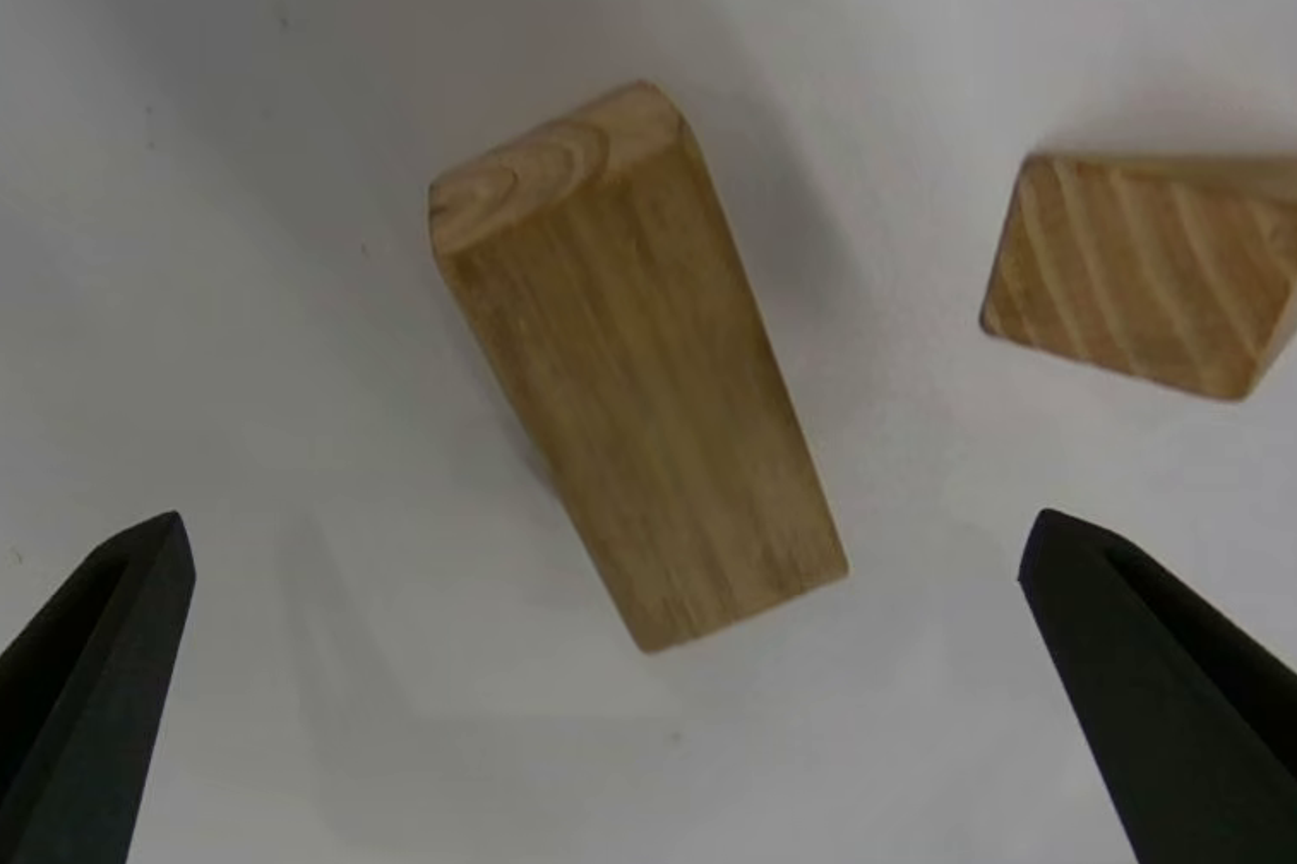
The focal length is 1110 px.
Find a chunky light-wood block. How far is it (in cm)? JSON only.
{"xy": [574, 218], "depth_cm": 11.1}
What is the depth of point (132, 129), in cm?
12.9
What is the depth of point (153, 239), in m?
0.137
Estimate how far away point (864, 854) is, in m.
0.217
